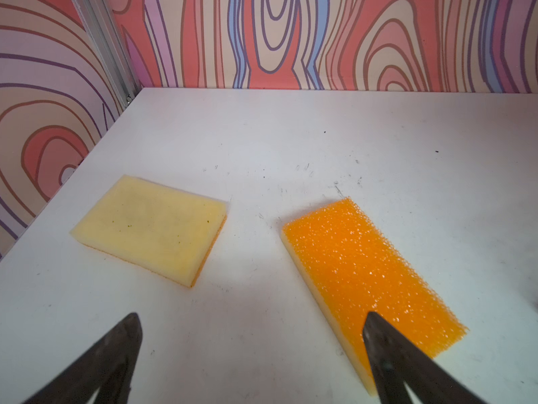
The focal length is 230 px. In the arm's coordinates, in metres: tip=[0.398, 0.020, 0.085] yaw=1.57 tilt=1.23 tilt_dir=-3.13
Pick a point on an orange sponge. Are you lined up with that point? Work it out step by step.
Orange sponge: at (358, 275)
Going straight down, the gripper lands at: (252, 364)
Error right in the image ~ 0.076 m
Error up in the image ~ 0.044 m
Image right, in the arm's axes = (cos(yaw), sin(yaw)) = (cos(1.57), sin(1.57)) = (0.001, 1.000)
Image up, in the arm's axes = (-sin(yaw), cos(yaw)) = (-1.000, 0.001)
Move = error right * image right + error up * image up = 0.076 * (0.001, 1.000) + 0.044 * (-1.000, 0.001) = (-0.044, 0.076) m
Target = tip + move = (0.398, 0.020) + (-0.044, 0.076) = (0.354, 0.096) m
Distance to move = sqrt((-0.044)**2 + 0.076**2) = 0.088 m
Lined up (within 0.02 m)? 0.088 >= 0.02, so no
